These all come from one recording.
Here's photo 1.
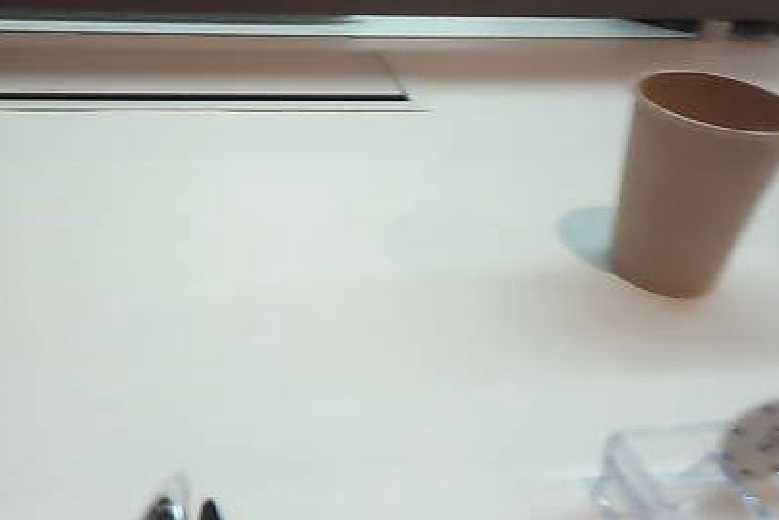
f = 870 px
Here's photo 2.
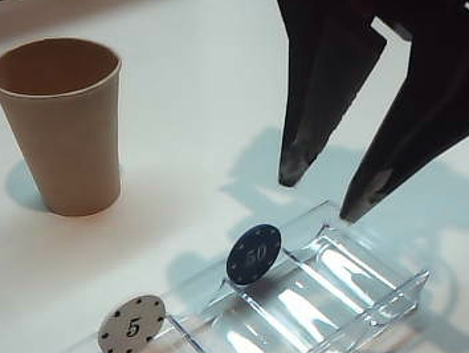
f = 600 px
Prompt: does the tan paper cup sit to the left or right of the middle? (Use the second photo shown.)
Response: Left

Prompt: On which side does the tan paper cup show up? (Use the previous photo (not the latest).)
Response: Right

